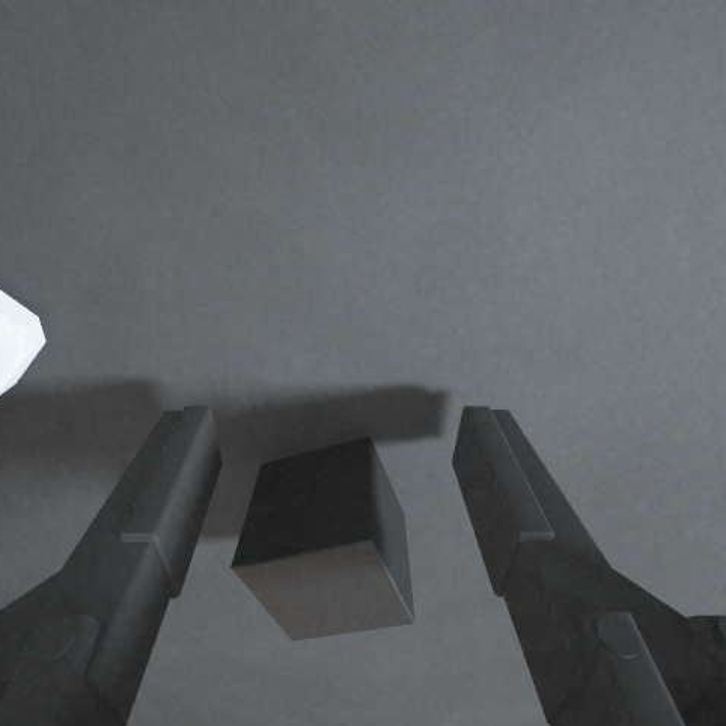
The point at (x=356, y=112) lies at roughly 7.3 centimeters from the camera.
The distance between the lens and the block seen at (x=327, y=544) is 8.4 centimeters.
Relative to the camera, the point at (x=455, y=413) sits at a depth of 10.6 centimeters.
Relative to the camera, the point at (x=568, y=94) sits at a depth of 7.2 centimeters.
